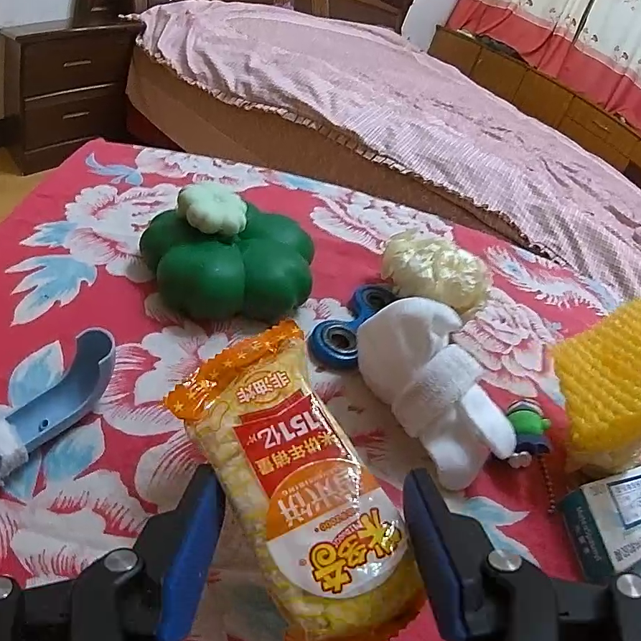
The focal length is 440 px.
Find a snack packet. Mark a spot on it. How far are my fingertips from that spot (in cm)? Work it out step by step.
Where the fingertips would meet: at (317, 478), depth ≈ 13.1 cm
Snack packet: at (325, 534), depth ≈ 10.1 cm
Forward = object depth − fingertip depth = 10.1 − 13.1 = -3.0 cm
Right of the fingertips ≈ 0.2 cm
Down from the fingertips ≈ 0.6 cm
Total distance = √(forward² + right² + down²) = √((-3.0)² + 0.2² + 0.6²) = 3.1 cm
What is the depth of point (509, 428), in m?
0.18
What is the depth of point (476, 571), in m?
0.07
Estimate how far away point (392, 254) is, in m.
0.24
